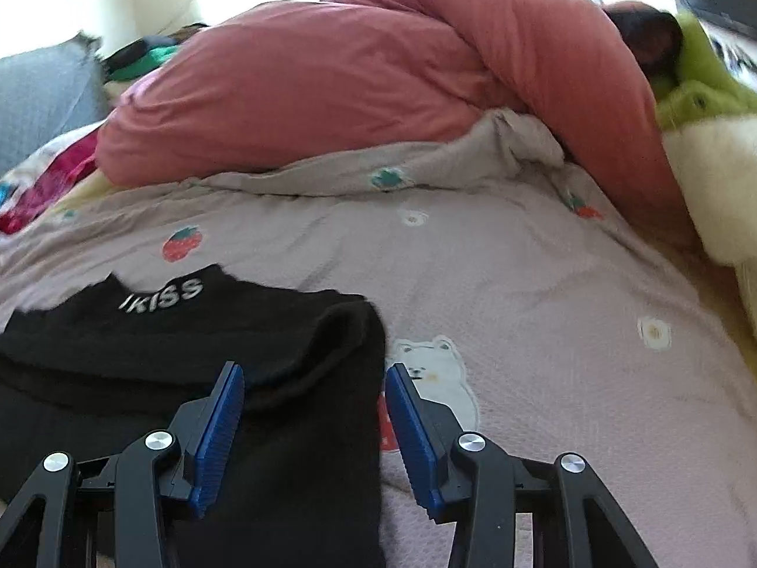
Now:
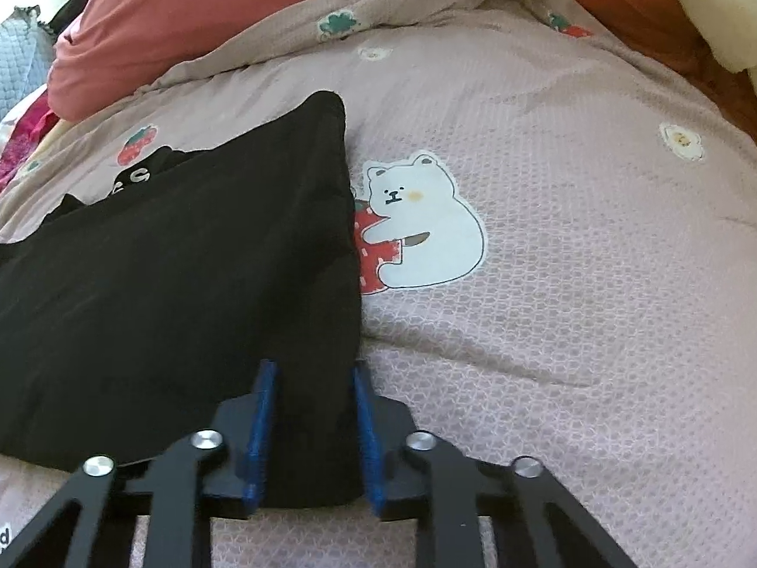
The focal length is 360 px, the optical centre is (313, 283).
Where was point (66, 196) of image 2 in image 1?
[111, 275]
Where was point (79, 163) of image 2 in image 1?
[120, 236]
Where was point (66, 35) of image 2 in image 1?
[129, 95]
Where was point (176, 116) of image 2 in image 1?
[225, 227]
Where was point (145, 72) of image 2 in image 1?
[202, 167]
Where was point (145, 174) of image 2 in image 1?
[197, 287]
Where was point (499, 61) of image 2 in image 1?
[518, 247]
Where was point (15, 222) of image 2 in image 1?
[45, 269]
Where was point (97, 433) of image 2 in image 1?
hidden
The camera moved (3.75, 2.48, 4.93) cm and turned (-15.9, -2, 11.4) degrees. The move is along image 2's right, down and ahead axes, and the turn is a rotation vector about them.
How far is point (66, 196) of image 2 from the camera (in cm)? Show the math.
Match in image 1: (111, 275)
Lens distortion: too large to triangulate
Depth ≈ 29.6 cm
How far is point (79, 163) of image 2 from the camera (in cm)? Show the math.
Match in image 1: (120, 236)
Lens distortion: too large to triangulate
Depth ≈ 39.3 cm
